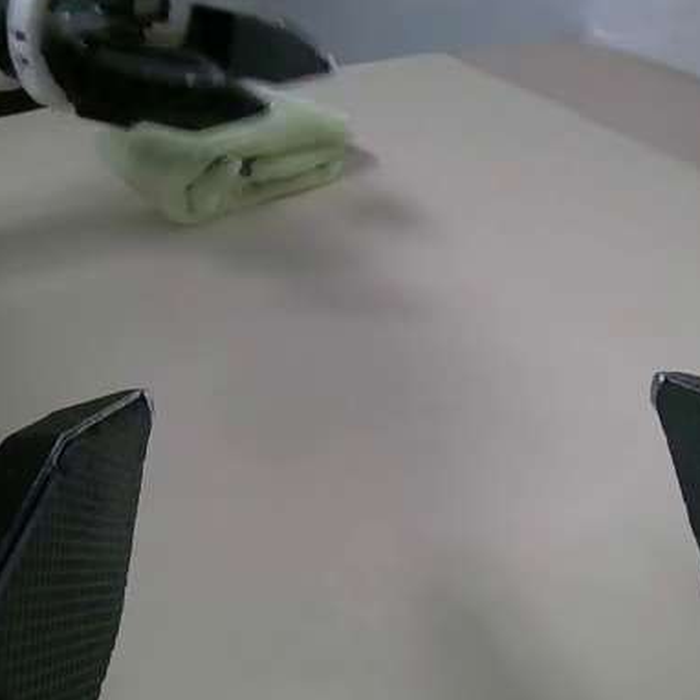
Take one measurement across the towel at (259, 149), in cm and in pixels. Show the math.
True span ≈ 14.9 cm
Endpoints: (126, 182), (349, 128)
Span in pixels = √((349 - 126)² + (182 - 128)²) = 229 px
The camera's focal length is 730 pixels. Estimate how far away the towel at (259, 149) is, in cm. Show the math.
Depth = focal length × true span / span in pixels = 730 × 14.9 / 229 = 47.5 cm
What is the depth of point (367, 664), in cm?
20.8
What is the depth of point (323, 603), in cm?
22.6
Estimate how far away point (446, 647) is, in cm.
21.0
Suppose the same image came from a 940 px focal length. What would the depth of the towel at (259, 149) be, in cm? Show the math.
Depth = focal length × true span / span in pixels = 940 × 14.9 / 229 = 61.2 cm
